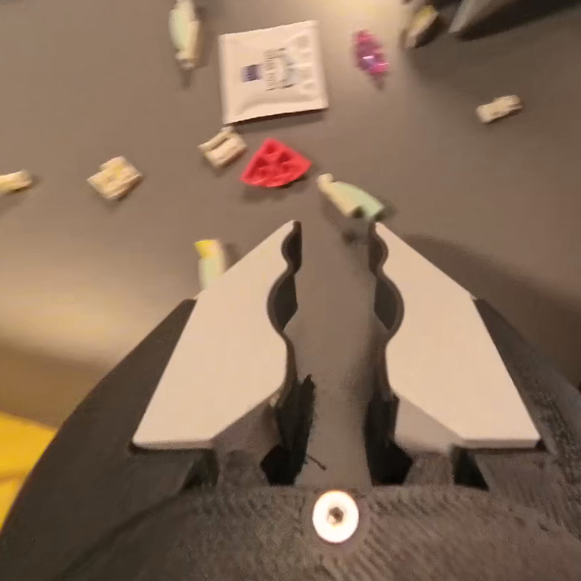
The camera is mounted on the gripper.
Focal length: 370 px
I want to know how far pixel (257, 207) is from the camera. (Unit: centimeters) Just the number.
18.0

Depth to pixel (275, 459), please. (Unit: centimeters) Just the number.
16.1

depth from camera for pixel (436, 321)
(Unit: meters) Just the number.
0.085

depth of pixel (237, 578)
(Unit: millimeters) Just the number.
49

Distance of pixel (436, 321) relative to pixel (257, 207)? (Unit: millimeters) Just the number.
117

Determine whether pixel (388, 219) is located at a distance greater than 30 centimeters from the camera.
nope

